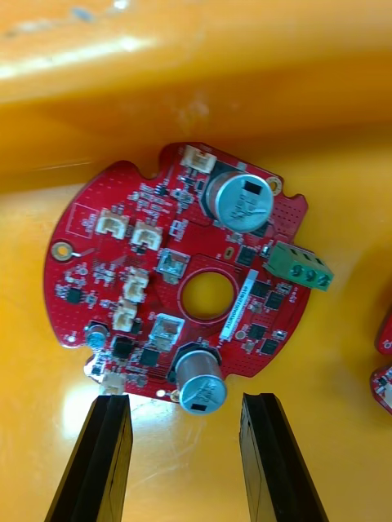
Ignore everything else; how wide is the grey capacitor near (200,383), in mm? Roughly is fine.
Answer: ~15 millimetres.
I want to know how far the grey capacitor near (200,383) is from the camera. Use mm. Roughly is fine.
Answer: ~103 millimetres.
